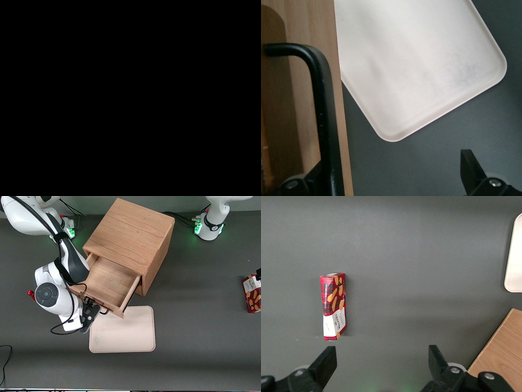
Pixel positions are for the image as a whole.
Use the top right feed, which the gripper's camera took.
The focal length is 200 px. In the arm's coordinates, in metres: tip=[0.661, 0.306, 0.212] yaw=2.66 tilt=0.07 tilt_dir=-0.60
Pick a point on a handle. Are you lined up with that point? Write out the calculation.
Handle: pixel (325, 115)
Spot straight below the gripper: (415, 97)
Gap right in the picture ≈ -0.033 m
Gap up in the picture ≈ 0.043 m, after correcting for the viewing angle (in raw pixels, the point is below the landing spot)
Picture right, in the arm's axes = (cos(yaw), sin(yaw)) = (cos(2.66), sin(2.66)) = (-0.886, 0.463)
Picture up, in the arm's axes = (-sin(yaw), cos(yaw)) = (-0.463, -0.886)
Move = gap right × picture right + gap up × picture up = -0.033 × (-0.886, 0.463) + 0.043 × (-0.463, -0.886) = (0.009, -0.053) m
Goal = tip + move = (0.661, 0.306) + (0.009, -0.053) = (0.670, 0.253) m
Distance to move = √(0.009² + (-0.053)²) = 0.054 m
Lined up (within 0.02 m)? 0.054 ≥ 0.02, so no
